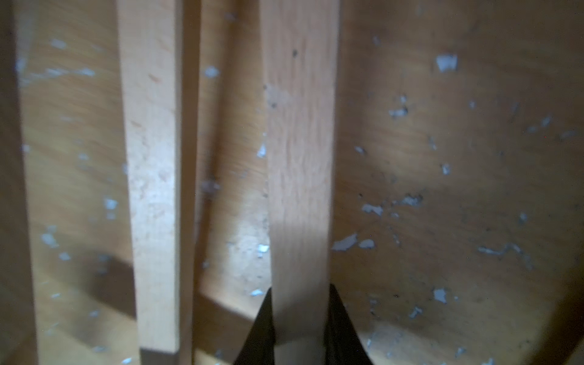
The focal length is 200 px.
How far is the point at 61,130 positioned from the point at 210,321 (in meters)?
0.14

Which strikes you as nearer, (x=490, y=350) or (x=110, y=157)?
(x=490, y=350)

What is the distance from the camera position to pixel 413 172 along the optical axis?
3.41 inches

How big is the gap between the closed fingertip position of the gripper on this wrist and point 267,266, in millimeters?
19

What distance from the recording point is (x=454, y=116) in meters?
0.08

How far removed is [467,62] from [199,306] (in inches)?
6.55

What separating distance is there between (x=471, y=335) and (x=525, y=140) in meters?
0.08

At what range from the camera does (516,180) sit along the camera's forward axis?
0.08m

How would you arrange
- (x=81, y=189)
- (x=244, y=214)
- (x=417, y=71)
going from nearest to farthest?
(x=417, y=71)
(x=244, y=214)
(x=81, y=189)

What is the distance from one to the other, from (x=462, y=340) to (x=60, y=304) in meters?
0.24

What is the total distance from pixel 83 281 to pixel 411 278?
193 millimetres

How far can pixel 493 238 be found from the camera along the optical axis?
8.3 centimetres

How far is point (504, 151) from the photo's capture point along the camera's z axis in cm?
8.0

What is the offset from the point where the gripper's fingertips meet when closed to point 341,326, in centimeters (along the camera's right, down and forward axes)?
(1.6, -0.4, -2.5)

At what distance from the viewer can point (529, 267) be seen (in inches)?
3.21

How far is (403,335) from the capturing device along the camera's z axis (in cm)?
9.3

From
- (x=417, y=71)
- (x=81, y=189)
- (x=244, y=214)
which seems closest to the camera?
(x=417, y=71)

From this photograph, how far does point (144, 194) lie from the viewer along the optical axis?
2.97 inches

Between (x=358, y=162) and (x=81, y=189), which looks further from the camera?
(x=81, y=189)

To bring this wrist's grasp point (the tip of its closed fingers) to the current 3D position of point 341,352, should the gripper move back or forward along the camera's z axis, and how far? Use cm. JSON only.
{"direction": "back", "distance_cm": 3.4}

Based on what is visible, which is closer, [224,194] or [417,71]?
[417,71]

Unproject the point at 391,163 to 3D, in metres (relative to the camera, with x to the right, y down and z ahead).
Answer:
(0.042, -0.007, 0.088)

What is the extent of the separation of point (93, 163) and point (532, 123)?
21.3cm

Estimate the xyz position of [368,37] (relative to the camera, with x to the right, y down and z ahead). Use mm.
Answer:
(31, -56, 85)

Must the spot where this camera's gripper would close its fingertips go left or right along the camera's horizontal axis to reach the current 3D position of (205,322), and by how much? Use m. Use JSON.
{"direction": "left", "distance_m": 0.050}

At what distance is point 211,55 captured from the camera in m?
0.10

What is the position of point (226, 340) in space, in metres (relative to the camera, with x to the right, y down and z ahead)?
(-0.037, 0.083, 0.114)
